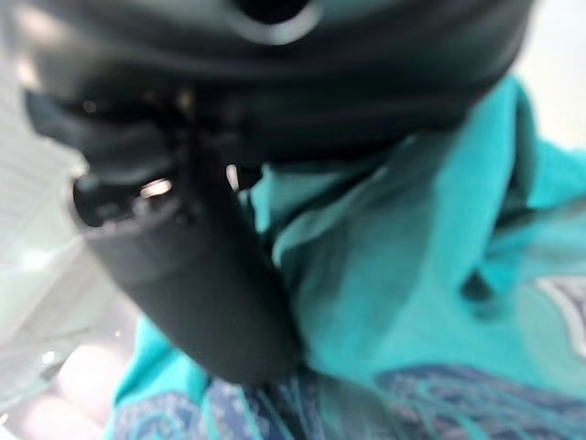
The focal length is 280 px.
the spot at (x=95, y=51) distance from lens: 5.3 cm
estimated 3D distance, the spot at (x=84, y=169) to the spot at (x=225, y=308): 4.7 cm
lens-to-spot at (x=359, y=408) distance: 9.0 cm
